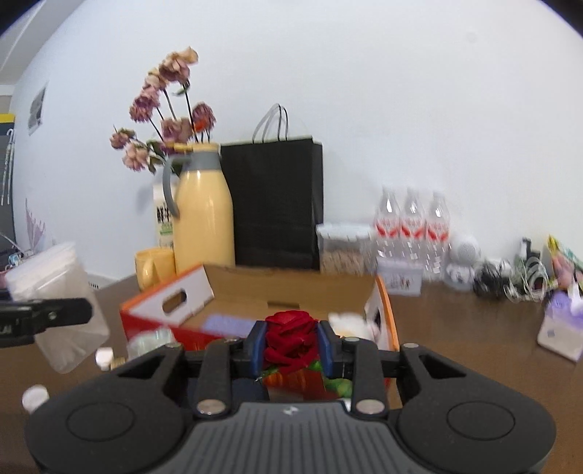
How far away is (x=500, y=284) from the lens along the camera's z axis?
1.675ft

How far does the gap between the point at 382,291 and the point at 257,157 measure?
0.429m

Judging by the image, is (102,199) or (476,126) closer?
(476,126)

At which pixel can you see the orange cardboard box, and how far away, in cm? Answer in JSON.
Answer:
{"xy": [292, 287], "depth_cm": 47.6}

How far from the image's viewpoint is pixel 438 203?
0.571m

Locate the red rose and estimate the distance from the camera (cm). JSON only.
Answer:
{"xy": [289, 341], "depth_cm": 13.5}

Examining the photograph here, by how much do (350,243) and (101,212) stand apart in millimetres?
1069

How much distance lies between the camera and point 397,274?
543mm

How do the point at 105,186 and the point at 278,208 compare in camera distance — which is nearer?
the point at 278,208

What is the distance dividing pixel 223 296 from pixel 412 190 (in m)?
0.491

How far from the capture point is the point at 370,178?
0.637 m

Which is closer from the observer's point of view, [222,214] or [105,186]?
[222,214]

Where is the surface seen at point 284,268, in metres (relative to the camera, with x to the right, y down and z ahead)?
(-0.018, 0.011, 0.637)

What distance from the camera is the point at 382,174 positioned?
0.625 metres

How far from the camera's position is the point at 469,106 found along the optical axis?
1.642ft

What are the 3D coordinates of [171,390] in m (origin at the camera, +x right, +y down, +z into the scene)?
(-0.036, 0.038, 0.069)

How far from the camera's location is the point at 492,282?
522 millimetres

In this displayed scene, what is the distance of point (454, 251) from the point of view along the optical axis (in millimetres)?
563

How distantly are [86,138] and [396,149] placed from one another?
1.338 metres
